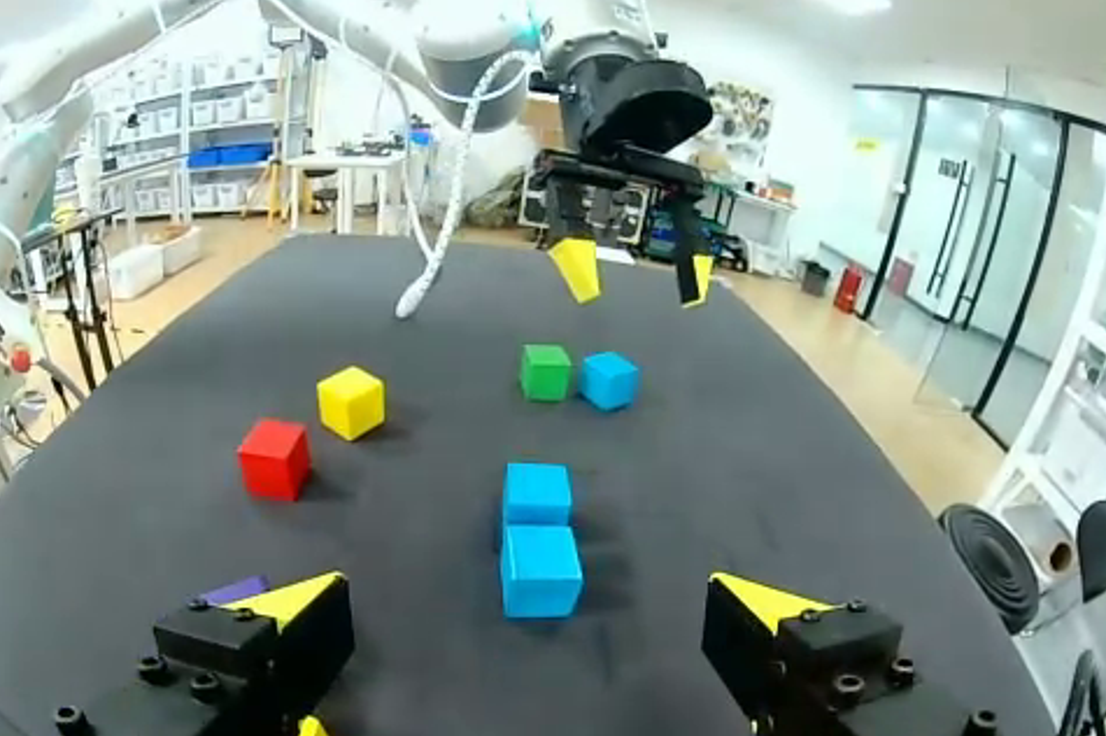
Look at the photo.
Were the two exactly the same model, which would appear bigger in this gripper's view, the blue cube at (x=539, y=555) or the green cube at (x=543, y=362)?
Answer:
The blue cube
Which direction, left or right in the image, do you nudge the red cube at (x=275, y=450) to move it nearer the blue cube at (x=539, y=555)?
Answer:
Right
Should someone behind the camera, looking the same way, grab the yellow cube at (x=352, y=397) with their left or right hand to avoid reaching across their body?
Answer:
Left
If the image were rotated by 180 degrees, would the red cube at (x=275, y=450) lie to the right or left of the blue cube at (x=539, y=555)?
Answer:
Right
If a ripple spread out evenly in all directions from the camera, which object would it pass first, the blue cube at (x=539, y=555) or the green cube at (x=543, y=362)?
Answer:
The blue cube
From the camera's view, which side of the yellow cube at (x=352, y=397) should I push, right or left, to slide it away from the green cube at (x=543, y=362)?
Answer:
Right
